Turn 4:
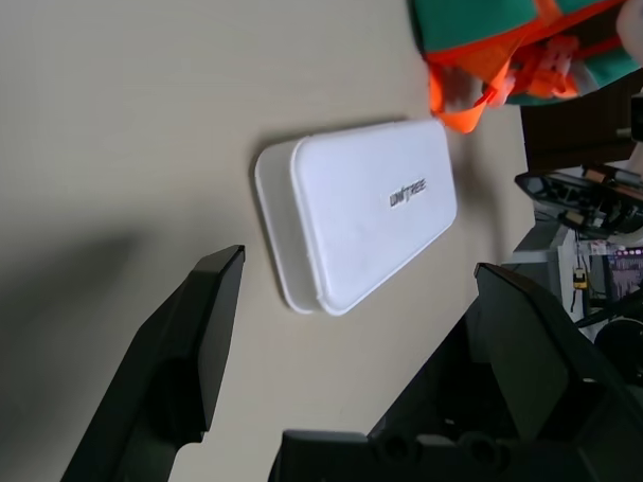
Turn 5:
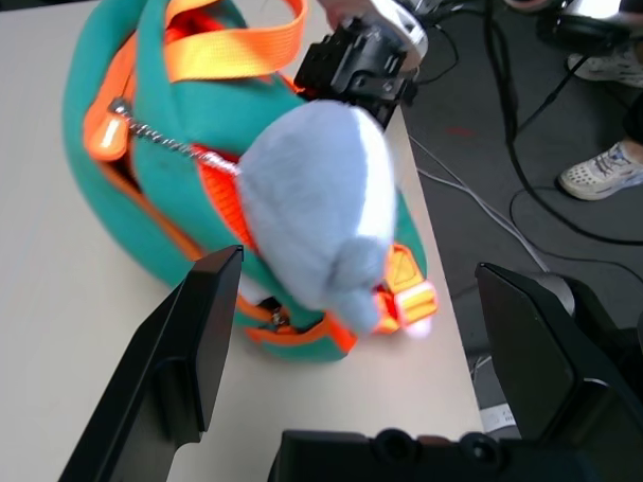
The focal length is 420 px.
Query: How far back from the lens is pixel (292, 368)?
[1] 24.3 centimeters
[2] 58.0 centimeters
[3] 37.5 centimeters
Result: 3
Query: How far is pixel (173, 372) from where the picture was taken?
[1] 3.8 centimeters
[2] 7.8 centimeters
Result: 2
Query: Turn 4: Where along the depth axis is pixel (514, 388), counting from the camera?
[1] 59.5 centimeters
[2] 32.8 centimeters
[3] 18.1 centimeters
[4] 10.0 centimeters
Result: 4
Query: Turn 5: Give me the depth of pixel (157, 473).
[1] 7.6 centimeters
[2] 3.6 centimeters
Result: 1
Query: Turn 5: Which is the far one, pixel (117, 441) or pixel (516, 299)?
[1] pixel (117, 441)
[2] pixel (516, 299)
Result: 2
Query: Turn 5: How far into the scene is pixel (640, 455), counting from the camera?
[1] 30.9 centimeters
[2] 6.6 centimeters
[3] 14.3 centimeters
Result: 2
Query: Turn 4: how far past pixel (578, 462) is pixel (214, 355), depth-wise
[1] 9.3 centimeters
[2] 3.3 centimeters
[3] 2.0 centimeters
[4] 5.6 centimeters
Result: 2
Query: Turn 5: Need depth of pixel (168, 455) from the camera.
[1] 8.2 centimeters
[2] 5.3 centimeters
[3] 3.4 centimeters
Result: 1
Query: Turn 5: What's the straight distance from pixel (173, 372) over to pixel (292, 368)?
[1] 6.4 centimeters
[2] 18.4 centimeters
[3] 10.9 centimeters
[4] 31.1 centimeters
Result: 4
